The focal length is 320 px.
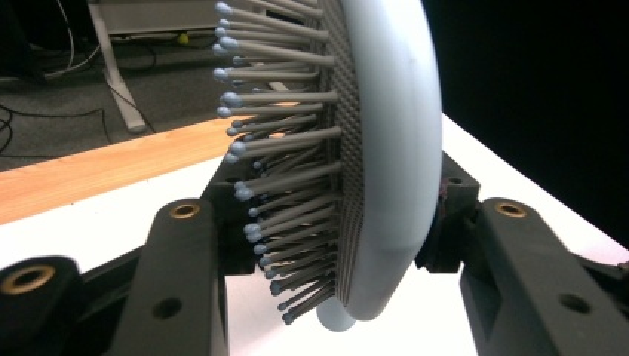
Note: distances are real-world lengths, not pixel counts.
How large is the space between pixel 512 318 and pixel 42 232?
415mm

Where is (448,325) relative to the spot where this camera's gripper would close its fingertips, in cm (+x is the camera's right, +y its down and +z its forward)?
(13.9, 16.2, 23.5)

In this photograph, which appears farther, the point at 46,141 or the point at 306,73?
the point at 46,141

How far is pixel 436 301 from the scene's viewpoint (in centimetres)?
36.0

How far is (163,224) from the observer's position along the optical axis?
0.072 m

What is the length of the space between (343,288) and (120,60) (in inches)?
80.36

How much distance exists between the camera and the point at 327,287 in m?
0.098

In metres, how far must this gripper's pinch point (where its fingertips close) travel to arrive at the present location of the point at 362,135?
0.042

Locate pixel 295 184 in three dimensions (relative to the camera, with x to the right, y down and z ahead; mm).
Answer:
(-5, 2, 81)

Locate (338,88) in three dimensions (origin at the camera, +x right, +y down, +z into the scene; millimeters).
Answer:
(5, -20, 71)

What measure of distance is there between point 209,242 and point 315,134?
3.3 cm

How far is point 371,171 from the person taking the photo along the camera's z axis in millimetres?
67

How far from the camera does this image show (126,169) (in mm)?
422

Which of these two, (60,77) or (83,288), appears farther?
(60,77)

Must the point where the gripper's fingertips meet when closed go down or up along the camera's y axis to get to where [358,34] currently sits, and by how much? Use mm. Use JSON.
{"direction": "up", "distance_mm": 23}

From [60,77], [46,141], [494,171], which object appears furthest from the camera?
[60,77]

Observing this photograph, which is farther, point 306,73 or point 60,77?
point 60,77

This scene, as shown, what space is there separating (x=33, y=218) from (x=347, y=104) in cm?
40.7

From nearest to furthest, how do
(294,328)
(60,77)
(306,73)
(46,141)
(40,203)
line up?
(306,73) < (294,328) < (40,203) < (46,141) < (60,77)

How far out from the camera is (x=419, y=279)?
0.375 meters

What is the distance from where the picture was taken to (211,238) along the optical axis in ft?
0.227

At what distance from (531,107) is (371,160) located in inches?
36.39

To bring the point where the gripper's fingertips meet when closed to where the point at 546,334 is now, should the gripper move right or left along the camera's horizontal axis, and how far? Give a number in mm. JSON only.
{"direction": "right", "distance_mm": 31}

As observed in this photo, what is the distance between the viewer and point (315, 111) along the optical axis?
3.12 inches

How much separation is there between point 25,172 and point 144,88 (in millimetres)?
1377

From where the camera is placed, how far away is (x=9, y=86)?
4.662ft

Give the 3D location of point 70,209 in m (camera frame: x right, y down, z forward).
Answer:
(-0.267, 0.034, 0.349)
